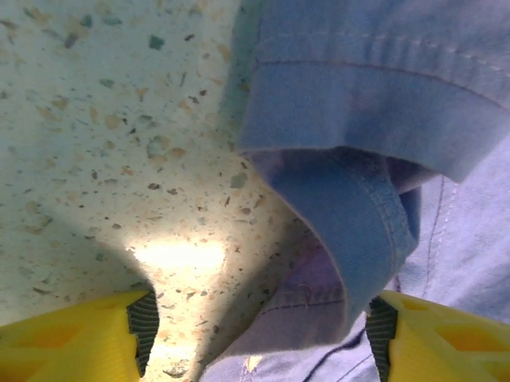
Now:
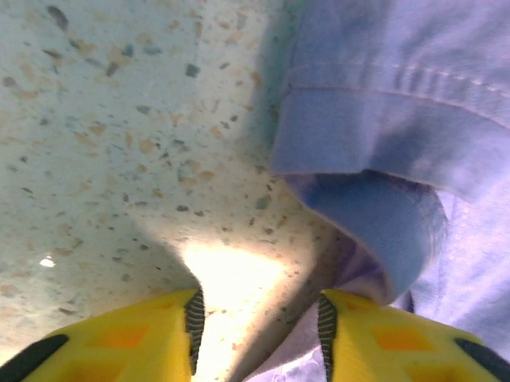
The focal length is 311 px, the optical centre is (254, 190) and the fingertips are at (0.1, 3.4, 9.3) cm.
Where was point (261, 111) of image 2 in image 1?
[231, 85]
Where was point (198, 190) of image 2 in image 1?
[169, 167]
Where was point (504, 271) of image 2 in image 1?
[498, 255]
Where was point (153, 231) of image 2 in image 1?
[125, 209]
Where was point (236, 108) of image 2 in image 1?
[204, 82]
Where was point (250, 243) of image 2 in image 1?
[227, 223]
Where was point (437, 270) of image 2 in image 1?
[426, 252]
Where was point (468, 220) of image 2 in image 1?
[457, 201]
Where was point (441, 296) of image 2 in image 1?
[430, 279]
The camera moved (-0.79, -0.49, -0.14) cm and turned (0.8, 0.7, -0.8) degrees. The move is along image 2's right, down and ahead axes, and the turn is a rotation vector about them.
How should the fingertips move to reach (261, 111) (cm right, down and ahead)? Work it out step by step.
In image 1: (231, 85)
Lens distortion: small
With the camera's turn undone = (231, 85) rotated by (-0.8, -0.7, 0.8) degrees = (229, 89)
Disparity in x = 229 - 261 = -32 px
Pixels from centre = 229 - 254 = -25 px
Depth = (focal length * move right - pixels from centre * move ahead) / disparity = (311 * (-0.79) - (-25) * (-0.14)) / (-32) = (-245.69 - 3.5) / (-32) = -249.19 / (-32) = 7.8 cm
Right of the camera = (x - centre x) * depth / focal length = (261 - 254) * 7.8 / 311 = 0.2 cm
Down from the camera = (y - centre y) * depth / focal length = (111 - 190) * 7.8 / 311 = -2.0 cm
Offset = (right, down, depth) - fingertips = (0.2, -2.0, 7.8) - (0.1, 3.4, 9.3) = (0.1, -5.4, -1.5) cm
Between the fingers? no
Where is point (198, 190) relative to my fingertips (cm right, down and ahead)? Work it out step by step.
In image 1: (169, 167)
Lens distortion: small
With the camera's turn undone = (169, 167) rotated by (-0.8, -0.7, 0.8) degrees = (165, 170)
Disparity in x = 165 - 198 = -33 px
Pixels from centre = 165 - 254 = -89 px
Depth = (focal length * move right - pixels from centre * move ahead) / disparity = (311 * (-0.79) - (-89) * (-0.14)) / (-33) = (-245.69 - 12.46) / (-33) = -258.15 / (-33) = 7.8 cm
Right of the camera = (x - centre x) * depth / focal length = (198 - 254) * 7.8 / 311 = -1.4 cm
Down from the camera = (y - centre y) * depth / focal length = (190 - 190) * 7.8 / 311 = 0.0 cm
Offset = (right, down, depth) - fingertips = (-1.4, 0.0, 7.8) - (0.1, 3.4, 9.3) = (-1.5, -3.4, -1.5) cm
Between the fingers? no
